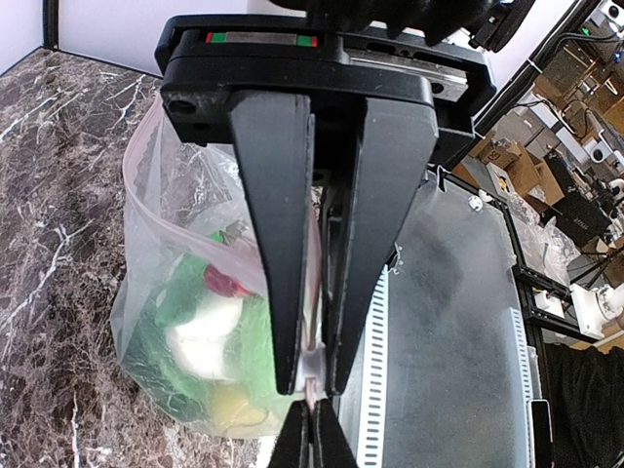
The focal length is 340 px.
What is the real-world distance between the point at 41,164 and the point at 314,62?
50.3cm

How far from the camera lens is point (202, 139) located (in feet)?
0.368

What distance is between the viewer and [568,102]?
9.404ft

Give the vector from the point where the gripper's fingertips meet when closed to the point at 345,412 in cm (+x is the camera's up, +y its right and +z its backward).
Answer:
(-16.5, 4.9, -28.0)

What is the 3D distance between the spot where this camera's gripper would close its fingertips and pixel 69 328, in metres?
0.339

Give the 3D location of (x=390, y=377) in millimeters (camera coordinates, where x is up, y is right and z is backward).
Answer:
(-196, 119, -422)

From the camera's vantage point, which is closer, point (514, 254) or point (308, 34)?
point (308, 34)

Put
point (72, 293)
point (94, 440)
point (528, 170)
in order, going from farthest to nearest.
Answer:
point (528, 170), point (72, 293), point (94, 440)

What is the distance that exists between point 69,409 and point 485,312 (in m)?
0.672

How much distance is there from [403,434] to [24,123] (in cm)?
75.3

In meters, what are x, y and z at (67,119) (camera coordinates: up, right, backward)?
(0.195, -0.398, -0.444)

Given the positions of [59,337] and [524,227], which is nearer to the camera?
[59,337]

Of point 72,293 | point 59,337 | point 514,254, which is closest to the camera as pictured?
point 59,337

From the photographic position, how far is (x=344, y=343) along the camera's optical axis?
0.082 meters

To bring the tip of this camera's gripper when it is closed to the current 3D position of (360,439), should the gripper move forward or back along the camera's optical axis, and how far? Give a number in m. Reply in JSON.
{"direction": "forward", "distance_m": 0.265}

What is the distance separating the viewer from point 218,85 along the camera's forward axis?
0.239ft

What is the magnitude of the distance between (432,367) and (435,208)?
35.5cm

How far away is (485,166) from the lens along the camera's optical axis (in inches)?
114.79

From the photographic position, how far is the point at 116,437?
26.2 cm

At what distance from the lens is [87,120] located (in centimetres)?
45.8

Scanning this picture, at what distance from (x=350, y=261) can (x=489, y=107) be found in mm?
707

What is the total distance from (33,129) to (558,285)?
1206mm

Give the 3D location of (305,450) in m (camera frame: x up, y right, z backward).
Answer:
(-0.052, 0.000, -0.069)

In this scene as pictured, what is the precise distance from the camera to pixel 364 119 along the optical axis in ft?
0.243

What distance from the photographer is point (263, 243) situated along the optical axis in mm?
78

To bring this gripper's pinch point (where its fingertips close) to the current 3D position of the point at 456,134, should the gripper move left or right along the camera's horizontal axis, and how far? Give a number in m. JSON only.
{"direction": "right", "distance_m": 0.048}

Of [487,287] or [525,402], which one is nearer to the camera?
[525,402]
